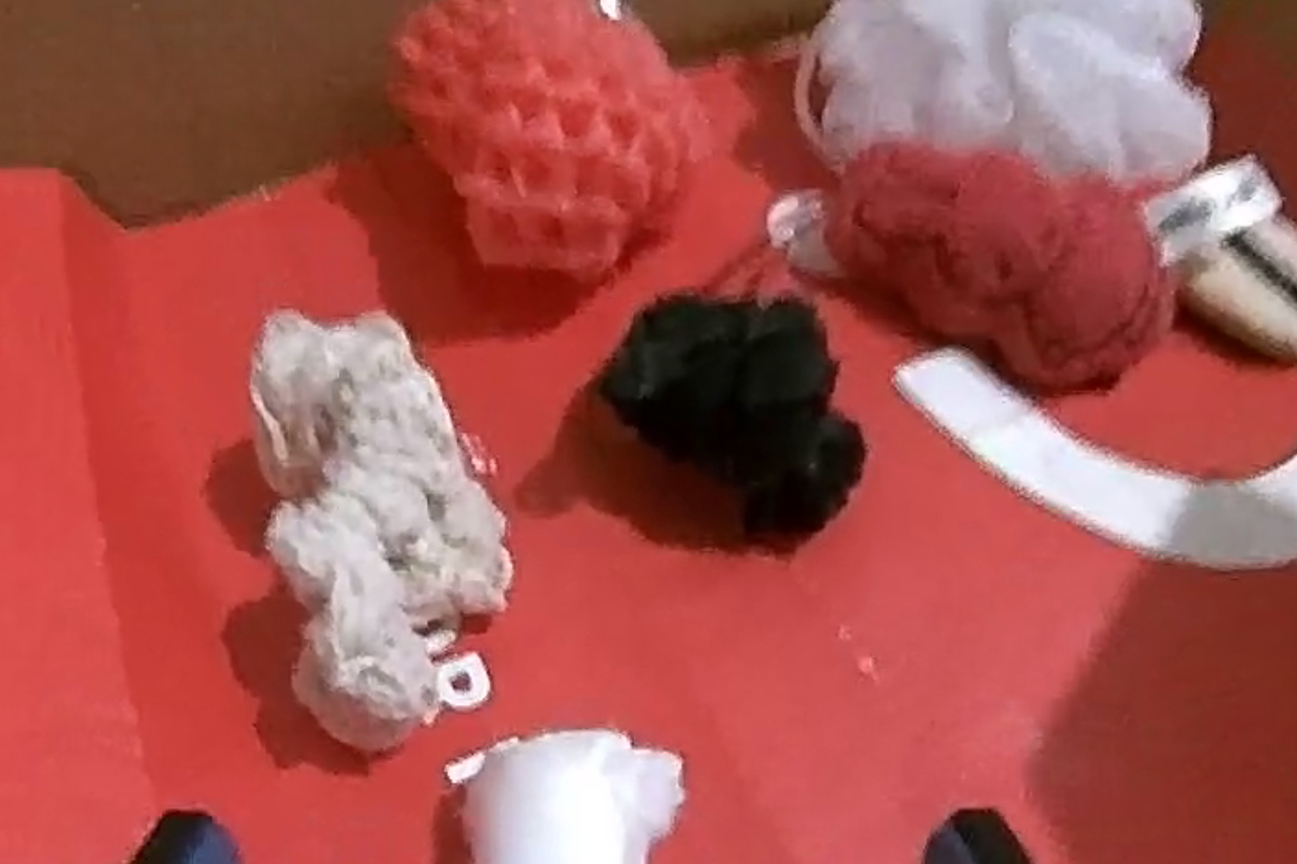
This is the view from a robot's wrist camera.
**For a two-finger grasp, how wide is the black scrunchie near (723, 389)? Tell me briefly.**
Around 3.1 cm across.

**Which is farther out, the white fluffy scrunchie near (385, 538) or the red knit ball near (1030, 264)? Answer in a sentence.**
The red knit ball, it's more distant.

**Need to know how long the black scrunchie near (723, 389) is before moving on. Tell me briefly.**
Estimated 4.6 cm.

